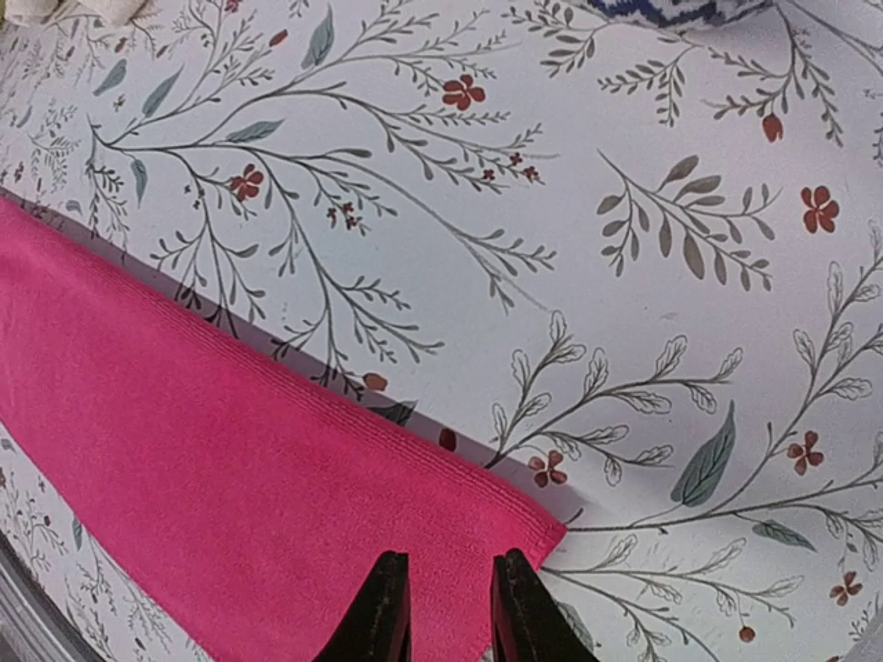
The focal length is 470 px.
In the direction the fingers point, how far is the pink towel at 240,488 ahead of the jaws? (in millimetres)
61 mm
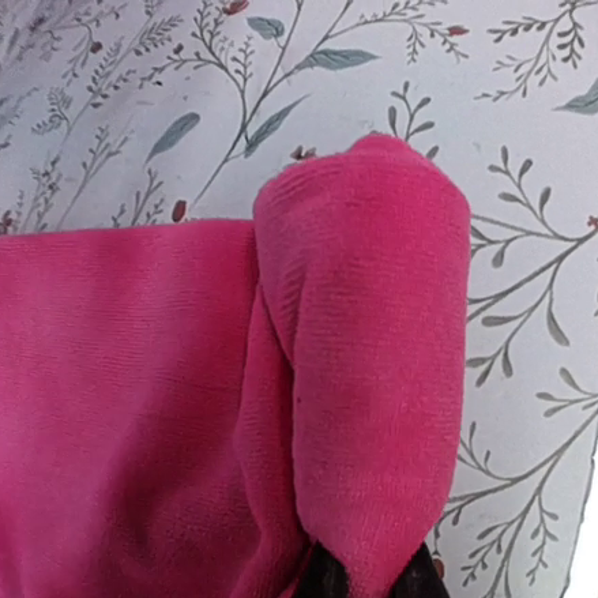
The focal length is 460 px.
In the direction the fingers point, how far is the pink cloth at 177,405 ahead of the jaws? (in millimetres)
29 mm
